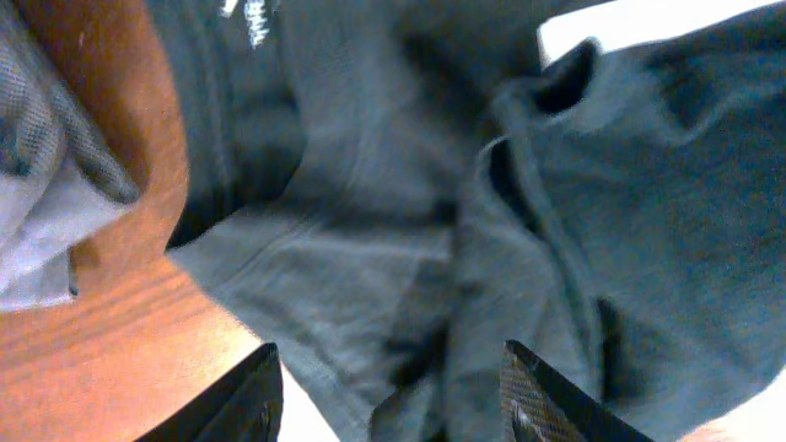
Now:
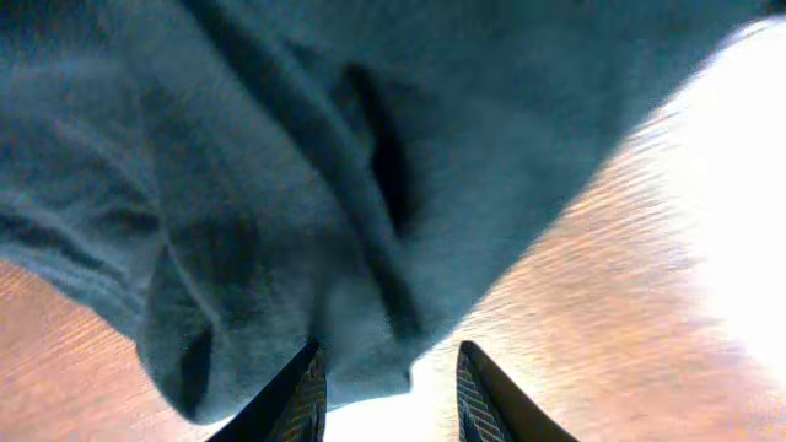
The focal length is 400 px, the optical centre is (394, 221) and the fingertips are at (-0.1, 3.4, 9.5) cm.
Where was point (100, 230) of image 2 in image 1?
[362, 343]
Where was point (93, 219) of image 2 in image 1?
[360, 333]
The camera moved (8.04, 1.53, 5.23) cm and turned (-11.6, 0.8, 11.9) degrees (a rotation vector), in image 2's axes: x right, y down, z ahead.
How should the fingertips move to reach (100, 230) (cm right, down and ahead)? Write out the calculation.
Same point in image 1: (362, 343)
Lens distortion: small
With the camera's turn undone = (362, 343) rotated by (11.6, -0.8, -11.9) degrees = (374, 263)
Parallax in x = 374 - 100 = 274 px
Pixels from centre = 374 - 394 = -20 px
Depth = (focal length · move right - pixels from centre · move ahead) / parallax = (400 · 8.04 - (-20) · 5.23) / 274 = (3216 - (-104.6)) / 274 = 3320.6 / 274 = 12.1 cm
Right of the camera = (x - centre x) · depth / focal length = (100 - 394) · 12.1 / 400 = -8.9 cm
Down from the camera = (y - centre y) · depth / focal length = (230 - 221) · 12.1 / 400 = 0.3 cm
From the fingertips = (right, down, depth) - fingertips = (-8.9, 0.3, 12.1) - (-0.1, 3.4, 9.5) = (-8.8, -3.1, 2.6) cm
Is that point where the fingertips would close? no
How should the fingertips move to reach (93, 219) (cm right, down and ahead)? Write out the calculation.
Same point in image 1: (360, 333)
Lens distortion: small
With the camera's turn undone = (360, 333) rotated by (11.6, -0.8, -11.9) degrees = (371, 255)
Parallax in x = 371 - 93 = 278 px
Pixels from centre = 371 - 394 = -23 px
Depth = (focal length · move right - pixels from centre · move ahead) / parallax = (400 · 8.04 - (-23) · 5.23) / 278 = (3216 - (-120.29)) / 278 = 3336.29 / 278 = 12.0 cm
Right of the camera = (x - centre x) · depth / focal length = (93 - 394) · 12.0 / 400 = -9.0 cm
Down from the camera = (y - centre y) · depth / focal length = (219 - 221) · 12.0 / 400 = -0.1 cm
From the fingertips = (right, down, depth) - fingertips = (-9.0, -0.1, 12.0) - (-0.1, 3.4, 9.5) = (-8.9, -3.5, 2.5) cm
Is that point where the fingertips would close? no
